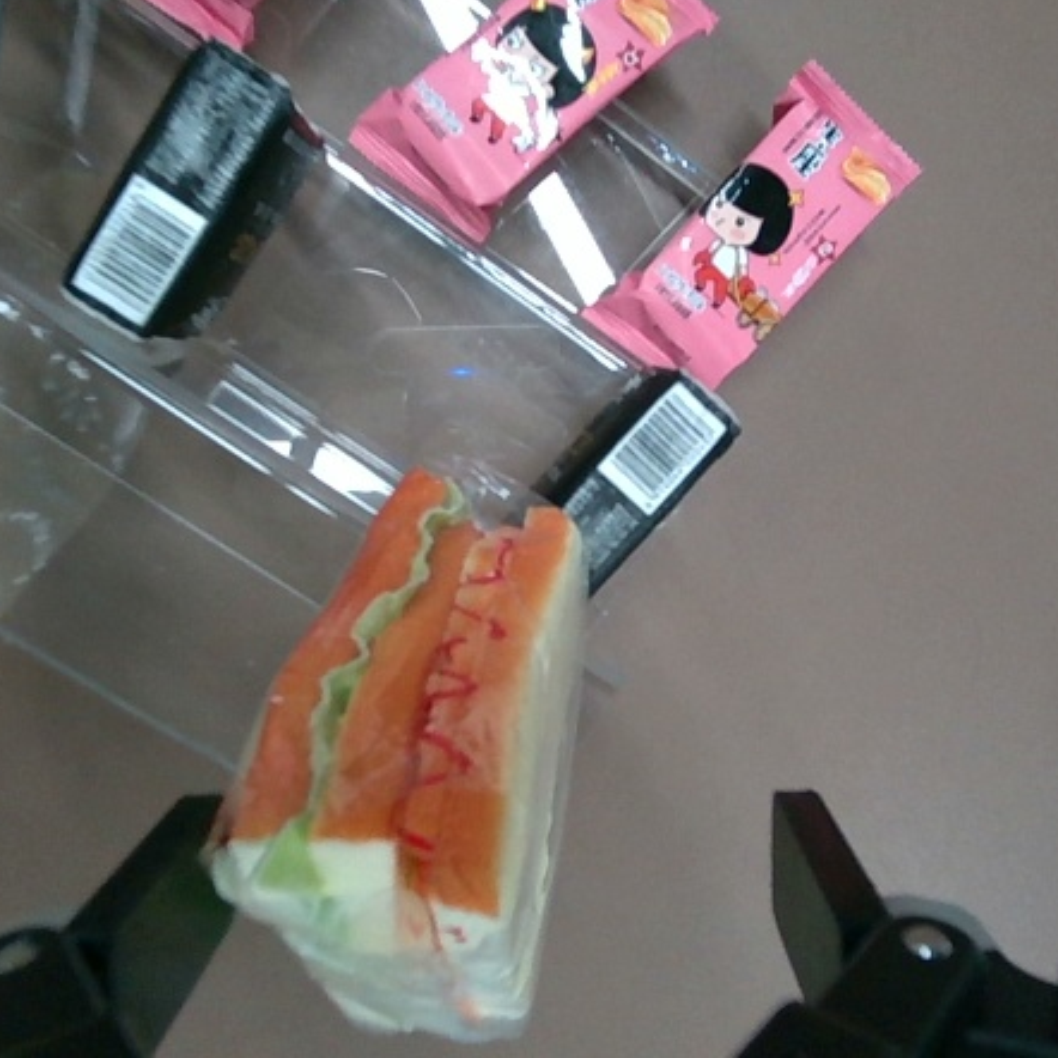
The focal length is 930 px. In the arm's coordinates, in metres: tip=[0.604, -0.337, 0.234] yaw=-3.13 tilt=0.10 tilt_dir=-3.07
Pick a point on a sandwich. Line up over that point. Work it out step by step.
Sandwich: at (415, 769)
Spot straight below the gripper: (510, 801)
Gap right in the picture ≈ -0.015 m
Gap up in the picture ≈ 0.006 m
Picture right, in the arm's axes = (cos(yaw), sin(yaw)) = (cos(-3.13), sin(-3.13)) = (-1.000, -0.012)
Picture up, in the arm's axes = (-sin(yaw), cos(yaw)) = (0.012, -1.000)
Move = gap right * picture right + gap up * picture up = -0.015 * (-1.000, -0.012) + 0.006 * (0.012, -1.000) = (0.015, -0.006) m
New position = tip + move = (0.604, -0.337) + (0.015, -0.006) = (0.619, -0.343) m
Distance to move = sqrt(0.015^2 + (-0.006)^2) = 0.016 m
Lined up before moving (within 0.02 m)? 0.016 < 0.02, so yes
